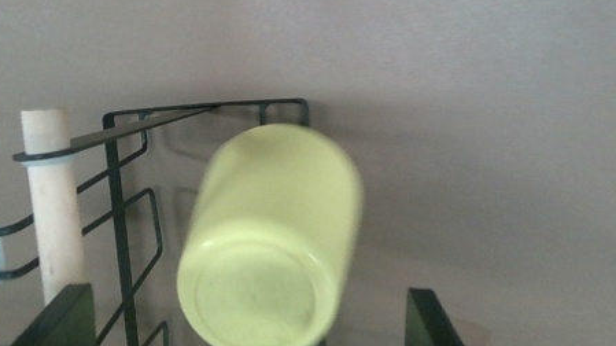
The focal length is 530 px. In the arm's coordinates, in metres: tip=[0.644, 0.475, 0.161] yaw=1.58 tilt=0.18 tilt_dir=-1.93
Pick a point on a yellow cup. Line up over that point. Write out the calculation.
Yellow cup: at (265, 243)
Going straight down, the gripper lands at: (267, 278)
Gap right in the image ≈ 0.000 m
Gap up in the image ≈ 0.012 m
Image right, in the arm's axes = (cos(yaw), sin(yaw)) = (cos(1.58), sin(1.58)) = (-0.009, 1.000)
Image up, in the arm's axes = (-sin(yaw), cos(yaw)) = (-1.000, -0.009)
Move = gap right × image right + gap up × image up = 0.000 × (-0.009, 1.000) + 0.012 × (-1.000, -0.009) = (-0.012, 0.000) m
Goal = tip + move = (0.644, 0.475) + (-0.012, 0.000) = (0.632, 0.475) m
Length of the move = √((-0.012)² + 0.000²) = 0.012 m
Lined up before moving (within 0.02 m)? 0.012 < 0.02, so yes
